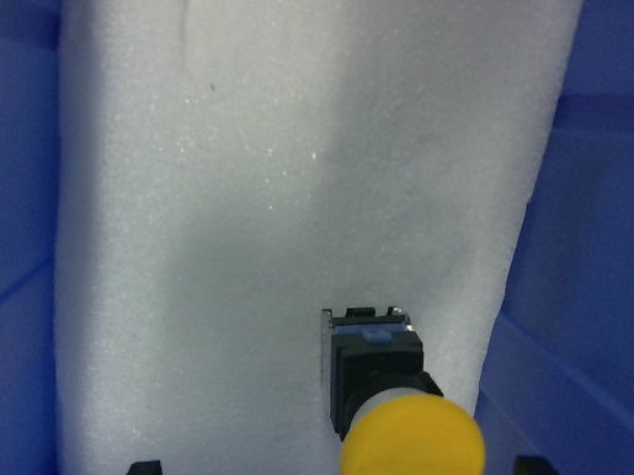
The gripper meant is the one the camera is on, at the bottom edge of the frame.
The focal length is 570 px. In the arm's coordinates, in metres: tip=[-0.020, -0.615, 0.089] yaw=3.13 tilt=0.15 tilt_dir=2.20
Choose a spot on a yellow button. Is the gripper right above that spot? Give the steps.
Yellow button: pixel (413, 457)
Spot straight below the gripper: (333, 472)
Offset right in the image ≈ 0.019 m
Offset up in the image ≈ 0.012 m
Image right, in the arm's axes = (cos(yaw), sin(yaw)) = (cos(3.13), sin(3.13)) = (-1.000, 0.012)
Image up, in the arm's axes = (-sin(yaw), cos(yaw)) = (-0.012, -1.000)
Move = offset right · image right + offset up · image up = 0.019 · (-1.000, 0.012) + 0.012 · (-0.012, -1.000) = (-0.019, -0.012) m
New position = tip + move = (-0.020, -0.615) + (-0.019, -0.012) = (-0.039, -0.627) m
Distance to move = √((-0.019)² + (-0.012)²) = 0.022 m
Lined up (within 0.02 m)? 0.022 ≥ 0.02, so no
